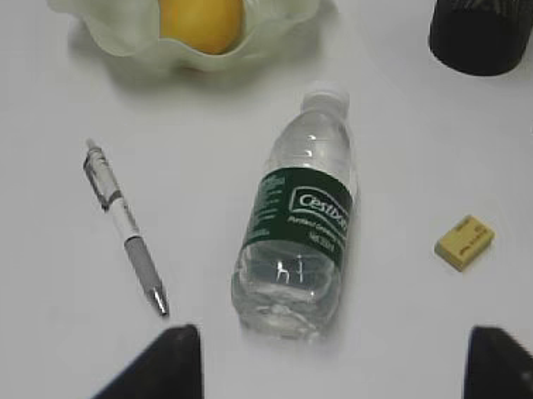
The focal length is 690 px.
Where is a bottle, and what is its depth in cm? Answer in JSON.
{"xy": [285, 282], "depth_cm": 35.8}
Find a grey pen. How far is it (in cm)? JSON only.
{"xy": [97, 169], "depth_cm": 45.8}
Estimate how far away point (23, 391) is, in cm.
36.1
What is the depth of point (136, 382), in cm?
9.5
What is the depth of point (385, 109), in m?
0.51
